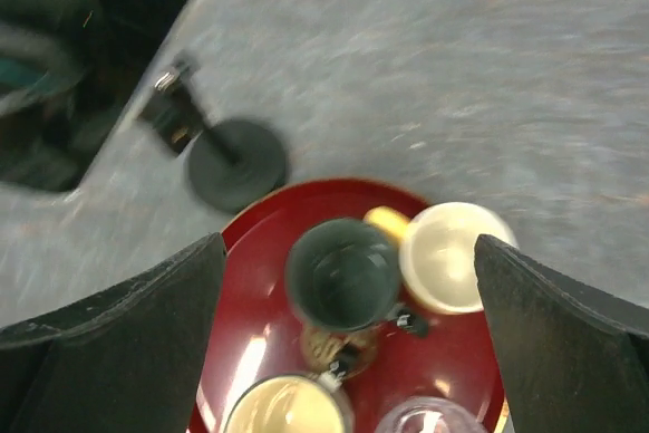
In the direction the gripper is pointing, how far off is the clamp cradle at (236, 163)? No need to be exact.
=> ~23 centimeters
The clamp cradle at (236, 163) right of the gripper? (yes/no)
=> No
